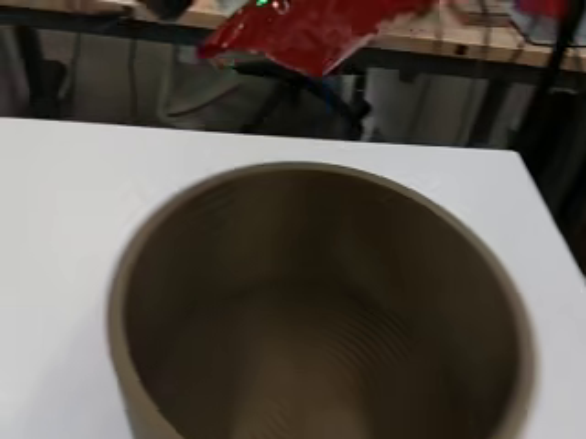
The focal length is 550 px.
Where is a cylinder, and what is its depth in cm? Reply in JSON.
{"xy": [304, 300], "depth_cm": 34.9}
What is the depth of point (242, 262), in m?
0.319
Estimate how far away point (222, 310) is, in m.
0.327
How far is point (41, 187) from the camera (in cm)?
54.9
